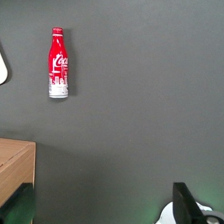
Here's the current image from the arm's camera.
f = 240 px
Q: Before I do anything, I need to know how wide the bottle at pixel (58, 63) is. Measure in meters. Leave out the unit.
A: 0.050
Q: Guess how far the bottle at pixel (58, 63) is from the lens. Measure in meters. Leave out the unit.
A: 0.609
